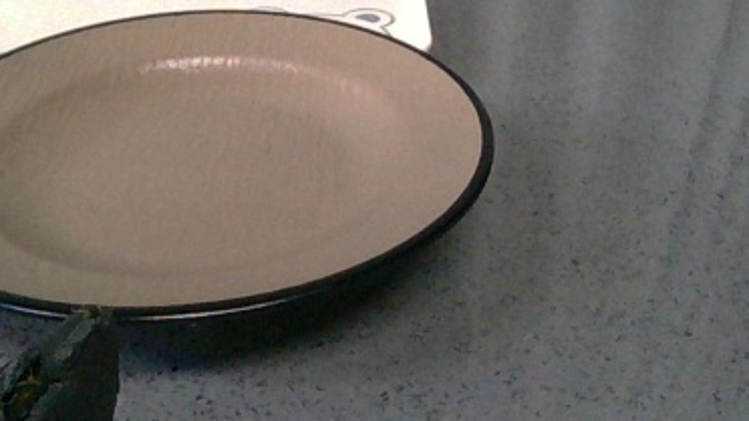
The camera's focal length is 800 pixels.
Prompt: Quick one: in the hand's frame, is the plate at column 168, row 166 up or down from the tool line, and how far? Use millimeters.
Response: It's 106 mm down.

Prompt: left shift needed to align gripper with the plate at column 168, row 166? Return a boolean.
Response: true

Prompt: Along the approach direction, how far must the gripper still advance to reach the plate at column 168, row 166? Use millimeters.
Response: The plate at column 168, row 166 is 214 mm ahead.

